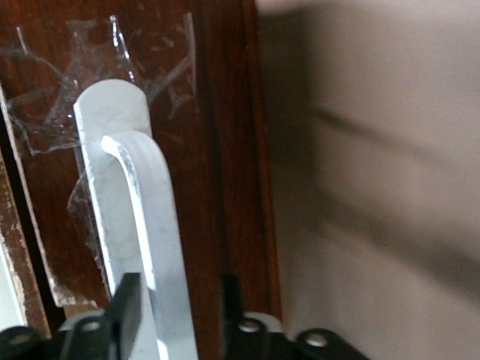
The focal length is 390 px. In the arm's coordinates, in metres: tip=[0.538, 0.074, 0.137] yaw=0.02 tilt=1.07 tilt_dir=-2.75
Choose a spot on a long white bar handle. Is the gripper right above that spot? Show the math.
Long white bar handle: pixel (130, 176)
Spot straight below the gripper: (392, 177)
Gap right in the picture ~ -0.006 m
Gap up in the picture ~ 0.049 m
Picture right, in the arm's axes = (cos(yaw), sin(yaw)) = (cos(0.02), sin(0.02)) = (1.000, 0.020)
Picture up, in the arm's axes = (-sin(yaw), cos(yaw)) = (-0.020, 1.000)
Move = gap right * picture right + gap up * picture up = -0.006 * (1.000, 0.020) + 0.049 * (-0.020, 1.000) = (-0.007, 0.049) m
Target = tip + move = (0.538, 0.074) + (-0.007, 0.049) = (0.531, 0.123) m
Length of the move = sqrt((-0.007)**2 + 0.049**2) = 0.049 m
Lined up (within 0.02 m)? 0.049 >= 0.02, so no
